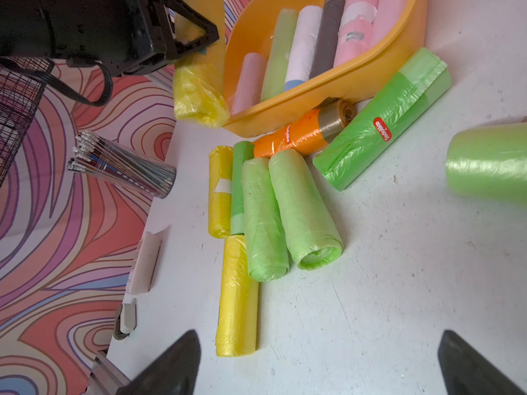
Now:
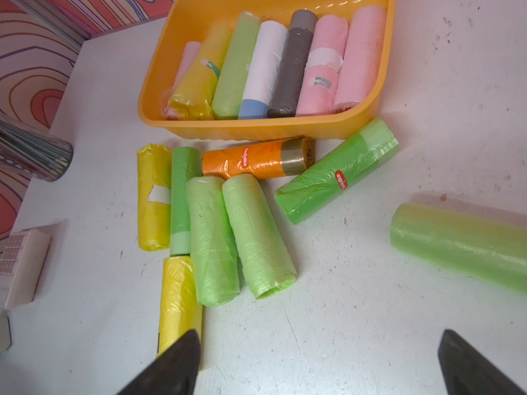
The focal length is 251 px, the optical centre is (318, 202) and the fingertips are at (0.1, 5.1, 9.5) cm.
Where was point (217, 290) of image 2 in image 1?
[264, 261]
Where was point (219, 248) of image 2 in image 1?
[266, 221]
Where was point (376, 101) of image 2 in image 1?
[412, 27]
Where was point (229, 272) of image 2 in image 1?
[276, 245]
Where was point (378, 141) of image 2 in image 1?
[421, 71]
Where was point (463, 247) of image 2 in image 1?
out of view
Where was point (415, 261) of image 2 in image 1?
[492, 209]
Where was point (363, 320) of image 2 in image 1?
[424, 290]
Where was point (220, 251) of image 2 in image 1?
[267, 224]
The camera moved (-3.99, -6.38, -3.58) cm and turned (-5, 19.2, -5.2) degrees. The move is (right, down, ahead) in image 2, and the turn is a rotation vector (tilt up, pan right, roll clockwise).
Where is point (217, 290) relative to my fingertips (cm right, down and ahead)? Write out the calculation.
In image 1: (264, 261)
Lens distortion: small
Without the rotation = (264, 261) rotated by (5, -19.2, 5.2) degrees = (162, 235)
Shift in x = 162 − 217 = -55 px
Pixels from centre = 162 − 318 = -156 px
Depth = (focal length × move right − pixels from centre × move ahead) / shift = (251 × (-3.99) − (-156) × (-3.58)) / (-55) = (-1001.49 − 558.48) / (-55) = -1559.97 / (-55) = 28.4 cm
Right of the camera ≈ -11.4 cm
Down from the camera ≈ 9.3 cm
From the fingertips = (right, down, depth) − fingertips = (-11.4, 9.3, 28.4) − (0.1, 5.1, 9.5) = (-11.5, 4.2, 18.9) cm
Would closing now pinch that exact spot? no
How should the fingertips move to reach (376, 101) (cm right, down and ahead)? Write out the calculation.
In image 1: (412, 27)
Lens distortion: small
Without the rotation = (412, 27) rotated by (5, -19.2, 5.2) degrees = (343, 13)
Shift in y = 13 − 101 = -88 px
Pixels from centre = 13 − 202 = -189 px
Depth = (focal length × move down − pixels from centre × move ahead) / shift = (251 × (-6.38) − (-189) × (-3.58)) / (-88) = (-1601.38 − 676.62) / (-88) = -2278 / (-88) = 25.9 cm
Right of the camera ≈ 5.9 cm
Down from the camera ≈ -9.7 cm
From the fingertips = (right, down, depth) − fingertips = (5.9, -9.7, 25.9) − (0.1, 5.1, 9.5) = (5.8, -14.8, 16.4) cm
Would closing now pinch that exact spot? no
